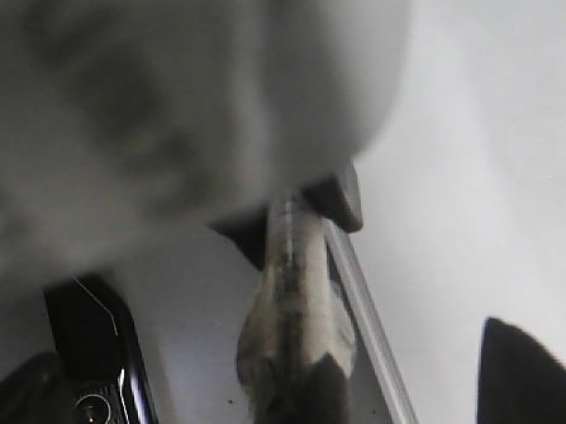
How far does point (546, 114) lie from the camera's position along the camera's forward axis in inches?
12.09

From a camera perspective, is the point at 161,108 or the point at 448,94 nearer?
the point at 161,108

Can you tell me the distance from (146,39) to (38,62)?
0.100 feet

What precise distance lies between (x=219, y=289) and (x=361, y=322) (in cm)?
70.1

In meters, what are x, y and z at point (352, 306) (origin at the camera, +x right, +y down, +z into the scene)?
(0.045, 0.061, 0.400)

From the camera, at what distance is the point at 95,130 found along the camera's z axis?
0.190 metres

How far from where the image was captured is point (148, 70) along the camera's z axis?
0.182 metres

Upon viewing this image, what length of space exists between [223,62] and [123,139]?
4.0 centimetres

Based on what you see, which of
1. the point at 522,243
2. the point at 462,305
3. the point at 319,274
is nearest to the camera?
the point at 319,274

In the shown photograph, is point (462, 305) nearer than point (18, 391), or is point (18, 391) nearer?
point (18, 391)

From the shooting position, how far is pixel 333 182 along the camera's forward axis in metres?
0.157

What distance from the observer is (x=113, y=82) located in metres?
0.182

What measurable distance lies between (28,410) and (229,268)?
3.276 feet

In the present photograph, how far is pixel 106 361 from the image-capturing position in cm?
90.4

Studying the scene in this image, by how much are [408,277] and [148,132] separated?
0.724 feet

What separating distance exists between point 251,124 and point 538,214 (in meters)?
0.180

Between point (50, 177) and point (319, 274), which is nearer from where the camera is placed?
point (319, 274)

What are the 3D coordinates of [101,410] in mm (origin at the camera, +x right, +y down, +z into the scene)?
(-244, 268, 833)

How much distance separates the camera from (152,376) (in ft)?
3.326

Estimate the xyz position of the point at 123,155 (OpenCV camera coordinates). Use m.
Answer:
(-0.051, -0.018, 0.199)

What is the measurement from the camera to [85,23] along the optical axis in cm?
17.1

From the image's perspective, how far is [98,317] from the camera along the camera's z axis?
936 millimetres

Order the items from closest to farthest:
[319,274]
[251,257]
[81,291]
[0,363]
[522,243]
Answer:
[319,274]
[251,257]
[522,243]
[0,363]
[81,291]
